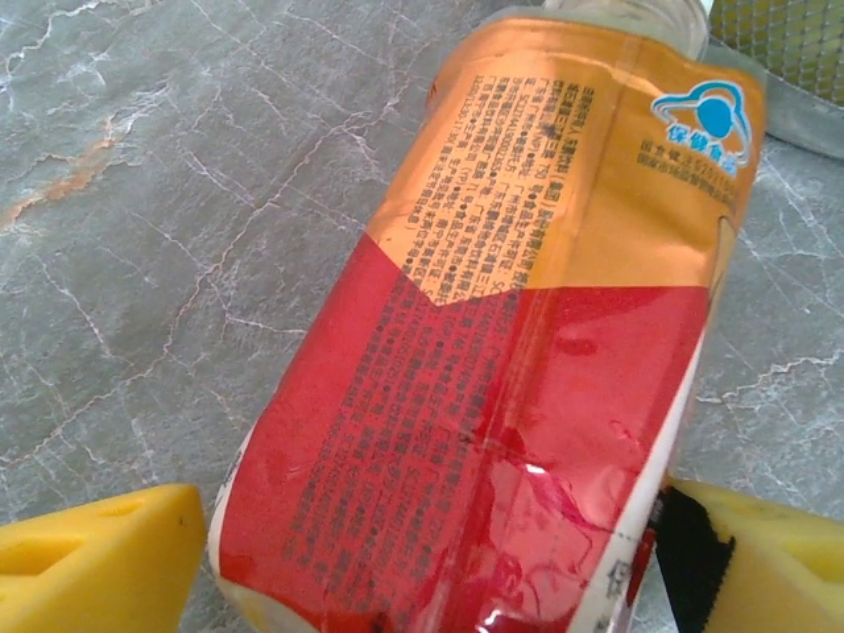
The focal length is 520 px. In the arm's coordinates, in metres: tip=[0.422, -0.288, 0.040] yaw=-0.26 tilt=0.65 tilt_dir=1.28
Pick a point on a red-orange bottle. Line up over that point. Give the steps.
Red-orange bottle: pixel (528, 371)
Going straight down, the gripper lands at: (422, 509)
Offset right in the image ≈ 0.013 m
Offset up in the image ≈ 0.021 m
Image right, in the arm's axes = (cos(yaw), sin(yaw)) = (cos(-0.26), sin(-0.26)) = (0.966, -0.257)
Image up, in the arm's axes = (-sin(yaw), cos(yaw)) = (0.257, 0.966)
Move = offset right · image right + offset up · image up = 0.013 · (0.966, -0.257) + 0.021 · (0.257, 0.966) = (0.018, 0.017) m
Goal = tip + move = (0.422, -0.288) + (0.018, 0.017) = (0.440, -0.271) m
Length of the move = √(0.018² + 0.017²) = 0.025 m
Lined up to begin with (within 0.02 m)? 0.025 ≥ 0.02, so no
